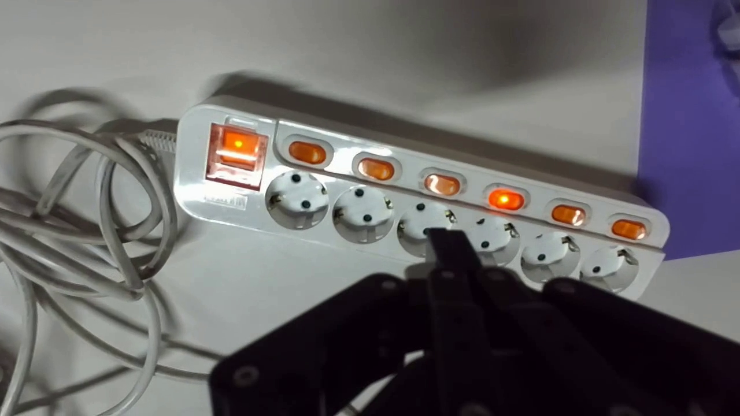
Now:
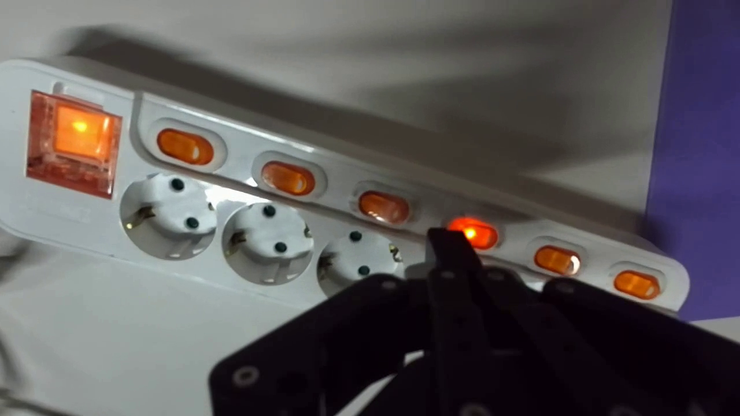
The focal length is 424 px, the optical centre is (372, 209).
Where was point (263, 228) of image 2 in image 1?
[355, 205]
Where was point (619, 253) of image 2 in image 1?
[615, 208]
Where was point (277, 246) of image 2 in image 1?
[365, 217]
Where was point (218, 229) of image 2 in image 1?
[329, 206]
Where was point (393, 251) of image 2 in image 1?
[448, 215]
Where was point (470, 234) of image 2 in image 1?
[504, 200]
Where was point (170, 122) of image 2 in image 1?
[297, 136]
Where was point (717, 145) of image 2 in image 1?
[691, 121]
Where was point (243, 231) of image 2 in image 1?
[341, 208]
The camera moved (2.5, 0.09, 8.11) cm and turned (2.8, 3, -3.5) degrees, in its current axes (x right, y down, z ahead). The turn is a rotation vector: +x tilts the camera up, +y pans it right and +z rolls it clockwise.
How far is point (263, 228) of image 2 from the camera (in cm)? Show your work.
In image 1: (355, 205)
Lens distortion: small
Corrected for the turn = (355, 205) rotated by (-2.8, -3, 3.5) degrees = (332, 224)
Disparity in x = 332 - 263 = 69 px
Pixels from centre = 332 - 372 = -40 px
Depth = (focal length * move right - pixels from centre * move ahead) / disparity = (424 * 2.5 - (-40) * 8.11) / 69 = (1060 - (-324.4)) / 69 = 1384.4 / 69 = 20.1 cm
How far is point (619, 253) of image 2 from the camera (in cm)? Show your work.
In image 1: (615, 208)
Lens distortion: small
Corrected for the turn = (615, 208) rotated by (-2.8, -3, 3.5) degrees = (586, 242)
Disparity in x = 586 - 619 = -33 px
Pixels from centre = 586 - 372 = 214 px
Depth = (focal length * move right - pixels from centre * move ahead) / disparity = (424 * 2.5 - 214 * 8.11) / (-33) = (1060 - 1735.54) / (-33) = -675.54 / (-33) = 20.5 cm
